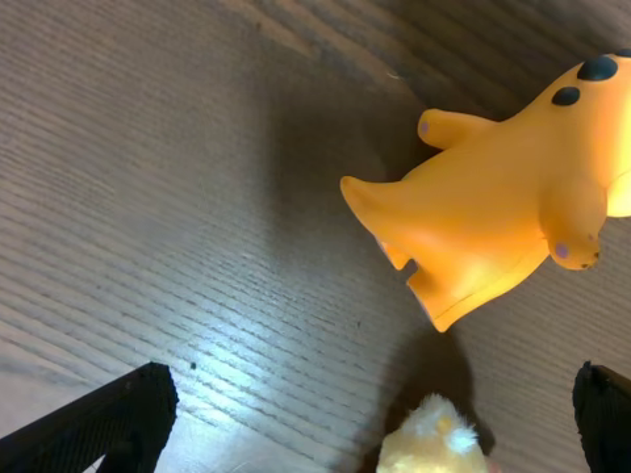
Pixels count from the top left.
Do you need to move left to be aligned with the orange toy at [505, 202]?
no

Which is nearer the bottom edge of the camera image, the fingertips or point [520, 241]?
the fingertips

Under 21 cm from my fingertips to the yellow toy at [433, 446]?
yes

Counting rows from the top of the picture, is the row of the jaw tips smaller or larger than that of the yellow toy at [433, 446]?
smaller

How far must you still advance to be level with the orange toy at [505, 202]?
2.8 in

